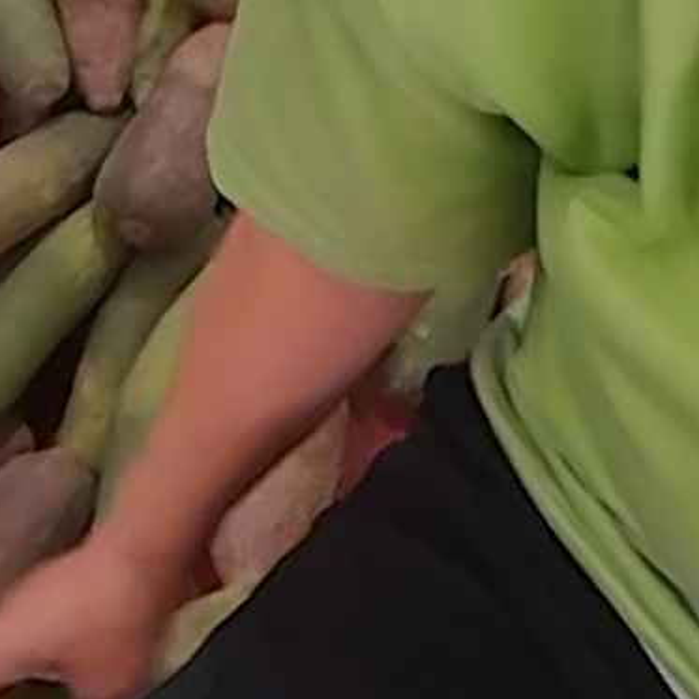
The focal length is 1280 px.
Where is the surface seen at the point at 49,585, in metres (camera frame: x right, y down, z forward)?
(-0.130, 0.103, 0.545)

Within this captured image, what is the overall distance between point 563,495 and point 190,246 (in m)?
0.462

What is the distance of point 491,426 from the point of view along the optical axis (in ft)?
1.491

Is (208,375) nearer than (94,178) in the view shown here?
Yes

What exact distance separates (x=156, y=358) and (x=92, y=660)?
290 mm

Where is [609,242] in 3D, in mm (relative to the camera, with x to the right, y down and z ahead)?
(56, -23, 290)

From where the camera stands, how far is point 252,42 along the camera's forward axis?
36.4 centimetres

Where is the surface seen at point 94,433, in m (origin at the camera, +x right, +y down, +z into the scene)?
(-0.164, 0.054, 0.811)

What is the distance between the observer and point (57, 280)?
80.8cm

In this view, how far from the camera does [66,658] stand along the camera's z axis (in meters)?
0.536

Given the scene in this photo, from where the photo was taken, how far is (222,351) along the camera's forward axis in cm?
49.9

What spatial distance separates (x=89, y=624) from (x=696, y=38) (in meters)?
0.376

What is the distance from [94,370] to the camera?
82.0 cm

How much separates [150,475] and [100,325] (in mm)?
331

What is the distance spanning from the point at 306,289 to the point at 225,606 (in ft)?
0.927

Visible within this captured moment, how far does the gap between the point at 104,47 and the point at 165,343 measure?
21.7 cm

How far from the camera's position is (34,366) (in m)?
0.804

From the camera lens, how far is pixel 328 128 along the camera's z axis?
0.347m

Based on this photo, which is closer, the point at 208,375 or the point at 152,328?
the point at 208,375

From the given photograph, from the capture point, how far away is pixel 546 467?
0.432m
